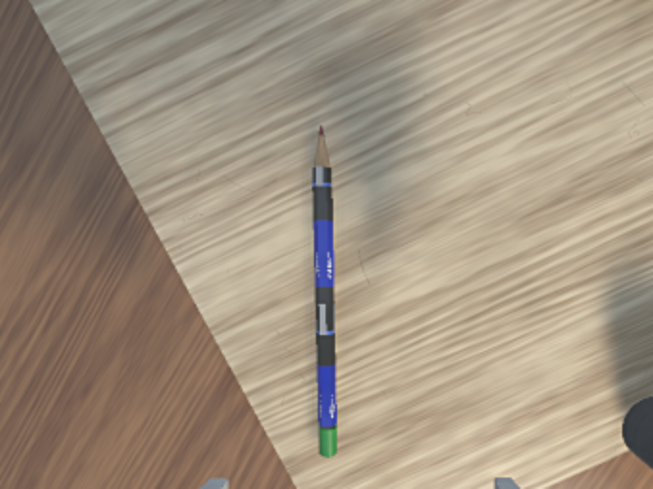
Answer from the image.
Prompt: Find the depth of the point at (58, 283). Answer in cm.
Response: 22.4 cm

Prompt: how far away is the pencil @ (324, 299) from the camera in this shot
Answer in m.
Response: 0.204 m

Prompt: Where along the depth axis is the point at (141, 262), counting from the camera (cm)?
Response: 22.0 cm

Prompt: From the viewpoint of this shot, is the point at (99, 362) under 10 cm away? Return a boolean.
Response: false

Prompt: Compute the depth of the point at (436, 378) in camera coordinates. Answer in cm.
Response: 20.7 cm

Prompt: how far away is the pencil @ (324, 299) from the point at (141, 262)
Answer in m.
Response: 0.082 m

